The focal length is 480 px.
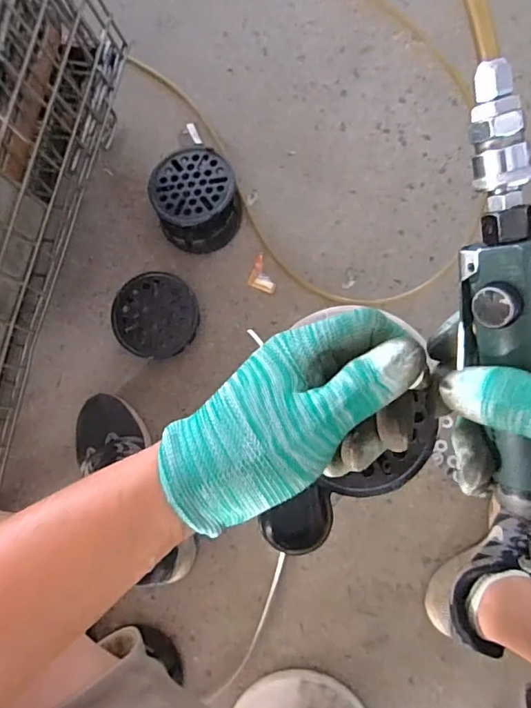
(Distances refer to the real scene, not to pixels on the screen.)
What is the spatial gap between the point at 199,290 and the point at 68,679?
0.552 metres

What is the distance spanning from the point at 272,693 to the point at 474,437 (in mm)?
608

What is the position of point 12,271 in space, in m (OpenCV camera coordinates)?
(-0.286, -0.093, 0.540)

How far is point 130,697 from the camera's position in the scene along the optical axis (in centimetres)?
35.3

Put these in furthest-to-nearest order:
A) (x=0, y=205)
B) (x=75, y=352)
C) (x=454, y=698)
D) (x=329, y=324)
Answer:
(x=75, y=352) → (x=454, y=698) → (x=0, y=205) → (x=329, y=324)

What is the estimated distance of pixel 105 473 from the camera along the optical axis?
0.230 meters

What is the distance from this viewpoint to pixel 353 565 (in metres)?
0.694

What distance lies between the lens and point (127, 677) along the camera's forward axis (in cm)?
36.1

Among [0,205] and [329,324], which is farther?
[0,205]

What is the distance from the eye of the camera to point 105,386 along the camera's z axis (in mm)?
761

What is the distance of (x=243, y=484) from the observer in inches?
8.66

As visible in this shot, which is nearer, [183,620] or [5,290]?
[5,290]

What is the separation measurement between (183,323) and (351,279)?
0.270 meters

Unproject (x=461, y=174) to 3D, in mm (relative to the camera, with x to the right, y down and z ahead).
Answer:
(304, -279, 742)

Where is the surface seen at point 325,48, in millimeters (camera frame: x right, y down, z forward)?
(98, -503, 787)

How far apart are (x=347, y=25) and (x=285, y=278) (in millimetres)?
432

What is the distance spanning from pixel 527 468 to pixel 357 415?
90 millimetres

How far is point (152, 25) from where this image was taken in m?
0.819

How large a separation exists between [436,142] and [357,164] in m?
0.131

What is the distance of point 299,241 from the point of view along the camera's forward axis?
762mm

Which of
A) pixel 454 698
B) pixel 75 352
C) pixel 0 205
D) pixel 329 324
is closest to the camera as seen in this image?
pixel 329 324

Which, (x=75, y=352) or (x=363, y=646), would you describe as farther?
(x=75, y=352)

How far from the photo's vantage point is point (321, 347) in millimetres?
240
